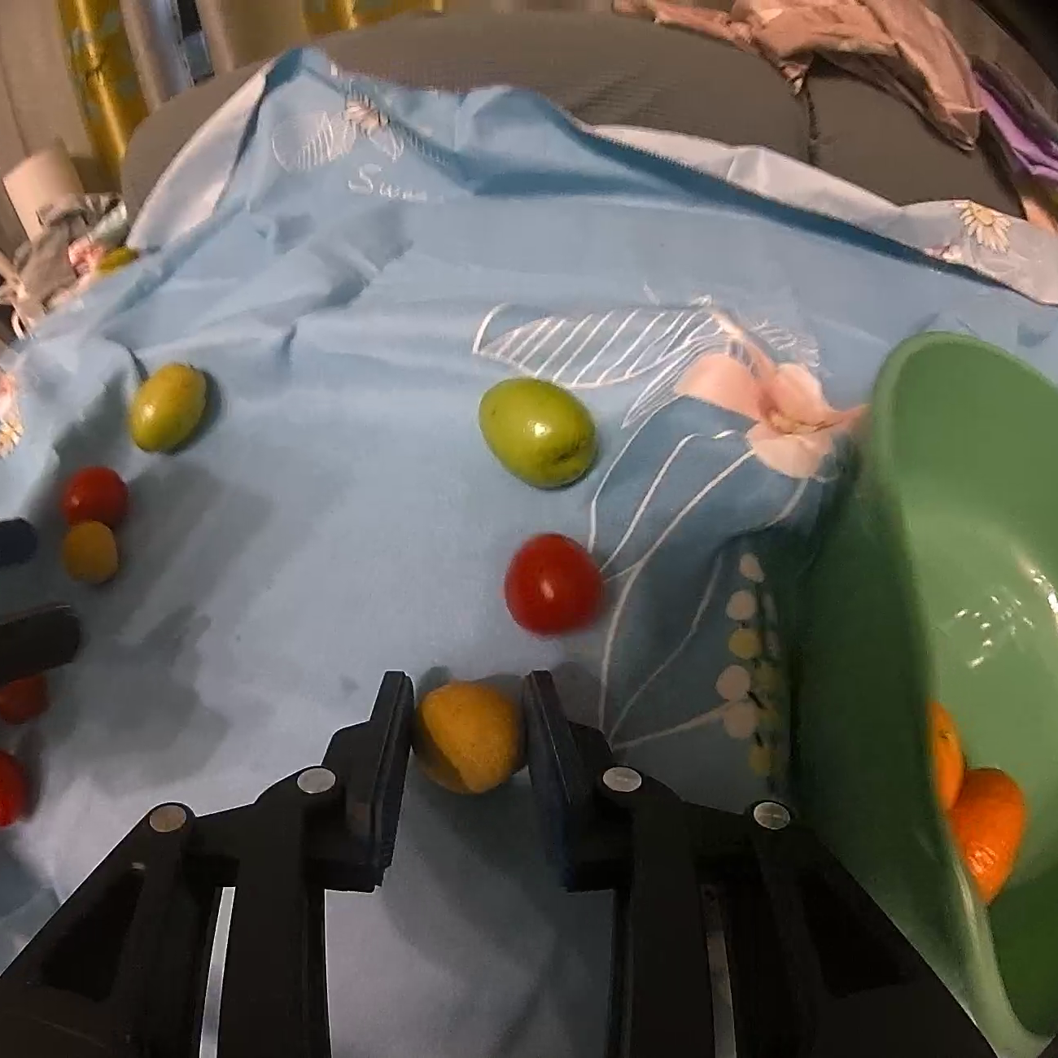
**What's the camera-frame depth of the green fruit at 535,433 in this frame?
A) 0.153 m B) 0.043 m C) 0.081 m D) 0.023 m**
A)

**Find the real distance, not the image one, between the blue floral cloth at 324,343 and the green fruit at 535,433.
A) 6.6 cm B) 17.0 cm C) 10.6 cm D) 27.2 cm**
C)

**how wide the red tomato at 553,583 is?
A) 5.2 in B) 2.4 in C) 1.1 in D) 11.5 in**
C)

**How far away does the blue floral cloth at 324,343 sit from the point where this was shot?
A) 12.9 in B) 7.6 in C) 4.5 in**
B)

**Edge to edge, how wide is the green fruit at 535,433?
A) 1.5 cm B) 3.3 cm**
B)

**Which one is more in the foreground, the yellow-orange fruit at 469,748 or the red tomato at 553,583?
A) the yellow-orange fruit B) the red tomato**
A)

